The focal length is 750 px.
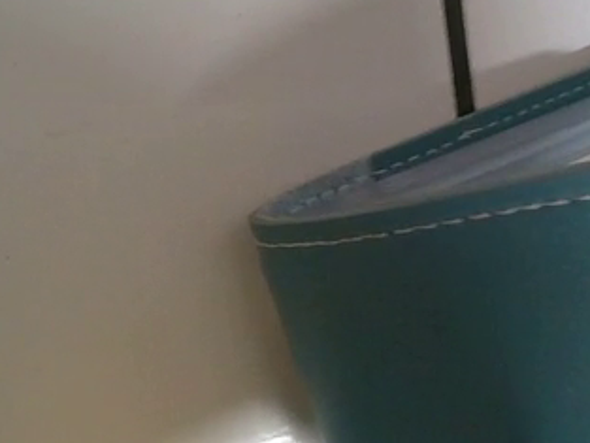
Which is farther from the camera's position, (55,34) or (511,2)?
(511,2)

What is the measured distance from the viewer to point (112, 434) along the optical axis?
10.6 centimetres

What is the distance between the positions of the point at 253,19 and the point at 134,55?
0.055 ft

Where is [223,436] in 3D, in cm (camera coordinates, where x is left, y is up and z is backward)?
(1.0, -3.2, -11.2)

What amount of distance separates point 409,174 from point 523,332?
0.125ft

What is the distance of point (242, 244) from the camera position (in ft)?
0.358

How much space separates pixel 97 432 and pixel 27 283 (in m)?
0.022

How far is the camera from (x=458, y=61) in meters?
0.117

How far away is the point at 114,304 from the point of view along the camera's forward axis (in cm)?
10.4

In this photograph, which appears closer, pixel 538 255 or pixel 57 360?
pixel 538 255

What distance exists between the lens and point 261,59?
0.350 ft

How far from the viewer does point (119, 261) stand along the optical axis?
104mm

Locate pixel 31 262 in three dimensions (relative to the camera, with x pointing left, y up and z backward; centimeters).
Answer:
(3.3, -0.5, -10.0)

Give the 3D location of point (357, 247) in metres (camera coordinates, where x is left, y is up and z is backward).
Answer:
(-0.007, -0.003, -0.078)

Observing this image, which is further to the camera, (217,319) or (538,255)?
(217,319)

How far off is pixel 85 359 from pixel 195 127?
34 millimetres

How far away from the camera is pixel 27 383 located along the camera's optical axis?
4.01 inches

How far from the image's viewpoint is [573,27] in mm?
124

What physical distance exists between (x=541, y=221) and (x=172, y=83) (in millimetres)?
52

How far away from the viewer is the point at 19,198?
0.324 feet

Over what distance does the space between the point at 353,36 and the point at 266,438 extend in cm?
6.1
